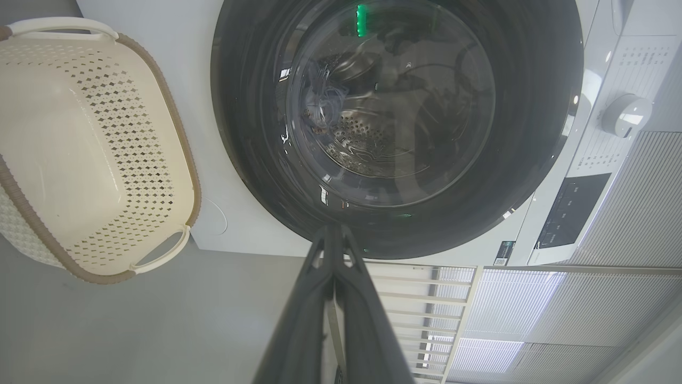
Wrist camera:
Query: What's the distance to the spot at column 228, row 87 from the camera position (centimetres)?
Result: roughly 35.5 centimetres
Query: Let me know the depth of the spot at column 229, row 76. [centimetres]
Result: roughly 34.8 centimetres
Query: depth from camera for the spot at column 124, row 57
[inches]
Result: roughly 13.8 inches
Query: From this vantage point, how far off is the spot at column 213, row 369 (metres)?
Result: roughly 0.680 metres
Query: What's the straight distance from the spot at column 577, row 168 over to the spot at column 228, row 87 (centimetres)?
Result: roughly 49.1 centimetres
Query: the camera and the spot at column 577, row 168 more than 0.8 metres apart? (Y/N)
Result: N
